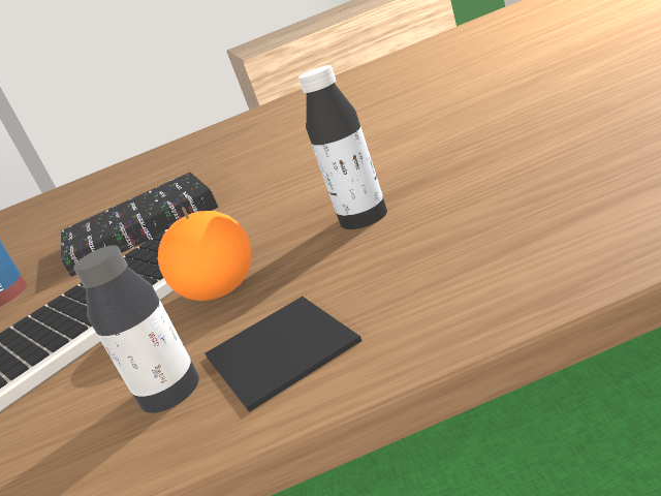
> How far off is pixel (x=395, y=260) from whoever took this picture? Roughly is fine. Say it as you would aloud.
forty-eight centimetres
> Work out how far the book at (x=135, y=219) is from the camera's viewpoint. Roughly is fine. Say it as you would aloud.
seventy-three centimetres
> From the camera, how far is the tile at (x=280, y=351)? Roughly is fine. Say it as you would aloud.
forty-one centimetres
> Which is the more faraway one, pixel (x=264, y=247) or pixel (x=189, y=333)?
pixel (x=264, y=247)
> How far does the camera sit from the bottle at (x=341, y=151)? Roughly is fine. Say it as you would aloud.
fifty-three centimetres
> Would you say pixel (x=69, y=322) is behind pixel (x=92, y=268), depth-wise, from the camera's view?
yes
